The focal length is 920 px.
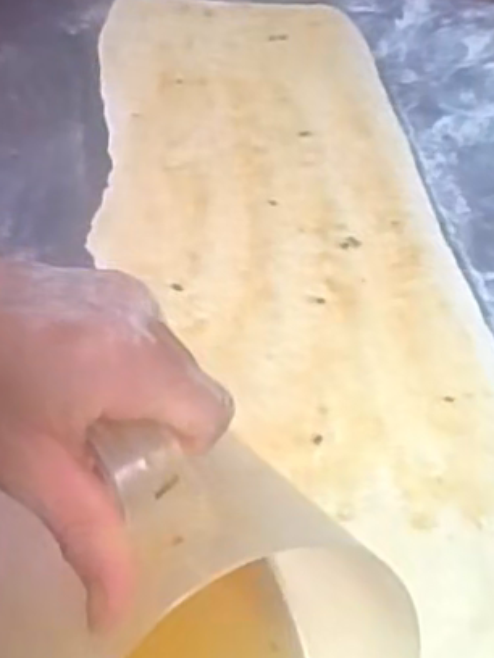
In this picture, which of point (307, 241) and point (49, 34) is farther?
point (49, 34)

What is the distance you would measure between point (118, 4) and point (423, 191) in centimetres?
36.3

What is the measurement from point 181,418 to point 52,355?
0.041 metres

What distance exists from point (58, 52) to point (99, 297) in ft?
2.065

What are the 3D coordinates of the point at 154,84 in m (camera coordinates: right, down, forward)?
(-0.079, -0.211, 0.796)

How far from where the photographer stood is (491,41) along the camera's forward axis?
32.32 inches

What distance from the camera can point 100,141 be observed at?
759mm

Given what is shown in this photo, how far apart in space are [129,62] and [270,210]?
22.5 centimetres

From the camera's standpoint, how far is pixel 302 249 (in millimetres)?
680

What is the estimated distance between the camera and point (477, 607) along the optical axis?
1.652 feet

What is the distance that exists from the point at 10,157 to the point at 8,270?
0.496 metres

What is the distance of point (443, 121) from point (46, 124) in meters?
0.331

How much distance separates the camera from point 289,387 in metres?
0.600

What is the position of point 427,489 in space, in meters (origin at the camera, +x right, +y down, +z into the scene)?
(0.111, 0.098, 0.557)

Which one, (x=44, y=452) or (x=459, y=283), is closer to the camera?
(x=44, y=452)

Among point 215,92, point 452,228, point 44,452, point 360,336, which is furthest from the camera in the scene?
point 215,92

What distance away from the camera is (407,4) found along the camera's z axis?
2.782ft

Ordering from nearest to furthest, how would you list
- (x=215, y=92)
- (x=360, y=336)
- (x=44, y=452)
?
(x=44, y=452) < (x=360, y=336) < (x=215, y=92)

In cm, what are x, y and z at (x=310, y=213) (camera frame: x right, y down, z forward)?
(4.9, -8.9, 69.8)

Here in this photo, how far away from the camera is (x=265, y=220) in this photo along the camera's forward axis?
698 mm

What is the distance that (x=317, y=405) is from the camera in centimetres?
59.4

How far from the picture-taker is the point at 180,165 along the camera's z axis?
740 mm

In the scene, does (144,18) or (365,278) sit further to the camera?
(144,18)
